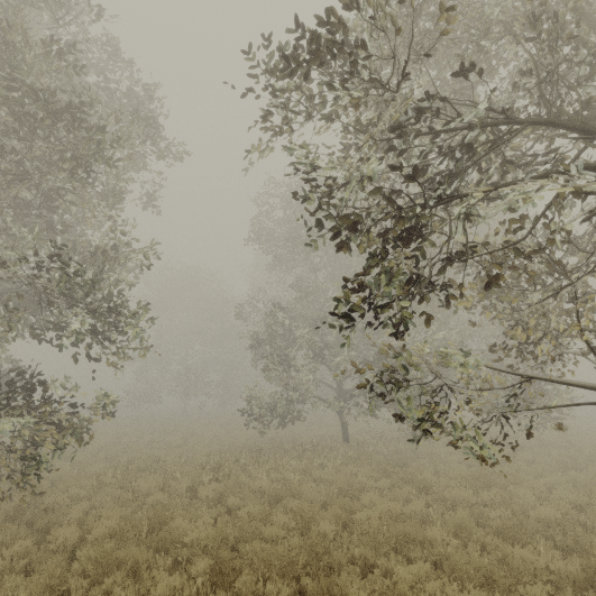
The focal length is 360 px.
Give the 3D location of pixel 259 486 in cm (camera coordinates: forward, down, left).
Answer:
(1062, 545, 116)

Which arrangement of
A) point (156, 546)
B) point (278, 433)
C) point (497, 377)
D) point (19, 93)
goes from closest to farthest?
point (497, 377), point (156, 546), point (19, 93), point (278, 433)

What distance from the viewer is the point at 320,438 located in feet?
62.6

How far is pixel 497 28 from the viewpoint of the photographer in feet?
16.6

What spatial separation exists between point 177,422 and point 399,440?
61.2 ft

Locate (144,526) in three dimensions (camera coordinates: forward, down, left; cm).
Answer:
(754, 480, 327)

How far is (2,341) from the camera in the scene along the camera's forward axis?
10.3 metres

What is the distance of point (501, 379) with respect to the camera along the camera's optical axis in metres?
5.57

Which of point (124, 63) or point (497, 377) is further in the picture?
point (124, 63)

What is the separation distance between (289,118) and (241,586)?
6.71 metres

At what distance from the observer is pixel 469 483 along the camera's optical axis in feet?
34.9

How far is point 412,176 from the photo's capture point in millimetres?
3589

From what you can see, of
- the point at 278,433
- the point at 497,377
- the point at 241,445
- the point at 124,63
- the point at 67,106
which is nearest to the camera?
the point at 497,377

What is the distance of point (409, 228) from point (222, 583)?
19.9 feet

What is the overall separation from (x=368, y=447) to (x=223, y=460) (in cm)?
669

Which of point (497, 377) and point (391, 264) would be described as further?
point (497, 377)

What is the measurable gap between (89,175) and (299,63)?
17.9ft

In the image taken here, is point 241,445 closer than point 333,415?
Yes

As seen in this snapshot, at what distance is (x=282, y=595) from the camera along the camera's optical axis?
5.29 meters

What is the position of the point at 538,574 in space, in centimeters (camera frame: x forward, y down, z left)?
(603, 427, -369)

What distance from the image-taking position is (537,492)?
1041 cm
